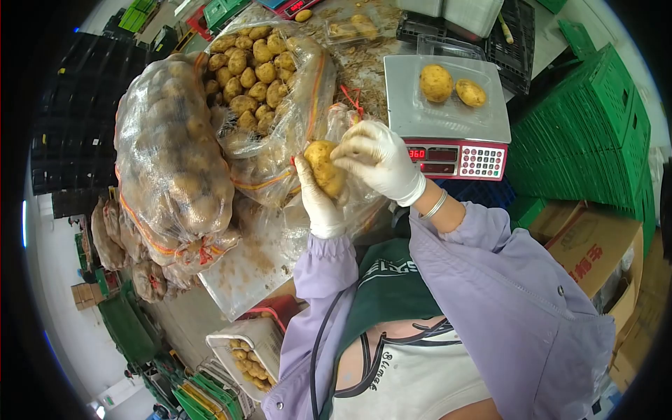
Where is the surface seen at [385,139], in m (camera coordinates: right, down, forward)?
(0.039, -0.085, 0.235)

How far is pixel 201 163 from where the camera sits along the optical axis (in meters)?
0.361

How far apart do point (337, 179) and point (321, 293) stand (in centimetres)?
16.1

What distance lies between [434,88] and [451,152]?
0.521ft

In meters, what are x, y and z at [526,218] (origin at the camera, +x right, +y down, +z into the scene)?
(0.882, 0.027, 0.820)

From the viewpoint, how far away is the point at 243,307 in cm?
71.6

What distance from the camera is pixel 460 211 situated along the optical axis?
0.935 feet

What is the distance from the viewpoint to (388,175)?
246 millimetres

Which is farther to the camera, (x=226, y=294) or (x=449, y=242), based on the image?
(x=226, y=294)

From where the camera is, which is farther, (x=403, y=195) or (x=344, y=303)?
(x=344, y=303)

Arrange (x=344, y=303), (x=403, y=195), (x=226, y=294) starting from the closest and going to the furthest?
(x=403, y=195) < (x=344, y=303) < (x=226, y=294)

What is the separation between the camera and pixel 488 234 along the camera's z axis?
10.58 inches

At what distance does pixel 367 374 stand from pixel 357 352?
0.101 ft

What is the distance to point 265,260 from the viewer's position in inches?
26.05

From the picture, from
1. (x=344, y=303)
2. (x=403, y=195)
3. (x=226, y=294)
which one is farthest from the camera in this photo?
(x=226, y=294)

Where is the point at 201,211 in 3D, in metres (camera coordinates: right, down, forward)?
(-0.290, -0.003, 0.342)

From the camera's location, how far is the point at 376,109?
52.8 cm

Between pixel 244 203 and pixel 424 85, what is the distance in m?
0.623

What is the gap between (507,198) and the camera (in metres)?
1.087

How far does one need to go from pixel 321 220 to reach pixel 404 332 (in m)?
0.175

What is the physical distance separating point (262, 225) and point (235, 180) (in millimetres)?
189

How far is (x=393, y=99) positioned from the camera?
1.391ft
